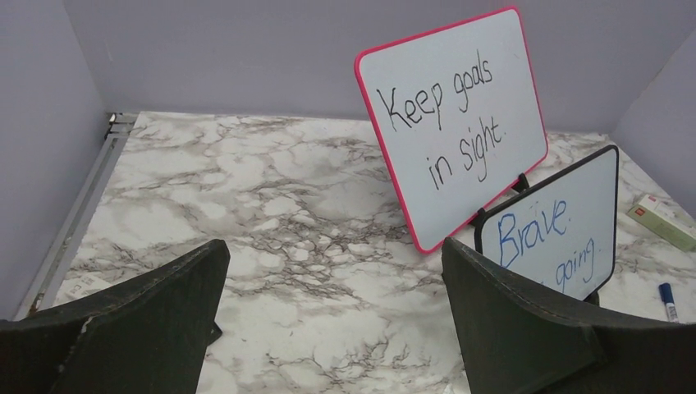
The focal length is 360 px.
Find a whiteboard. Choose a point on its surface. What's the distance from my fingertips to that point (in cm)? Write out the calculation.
Where the fingertips would meet: at (333, 245), depth ≈ 14.9 cm
Whiteboard: at (446, 81), depth ≈ 54.0 cm
Forward = object depth − fingertip depth = 54.0 − 14.9 = 39.1 cm
Right of the fingertips ≈ 15.2 cm
Down from the fingertips ≈ -20.0 cm
Total distance = √(forward² + right² + down²) = √(39.1² + 15.2² + (-20.0)²) = 46.5 cm
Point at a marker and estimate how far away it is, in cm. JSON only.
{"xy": [666, 289], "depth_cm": 57.1}
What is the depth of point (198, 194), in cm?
55.5
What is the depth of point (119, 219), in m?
0.500
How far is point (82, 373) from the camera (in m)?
0.066
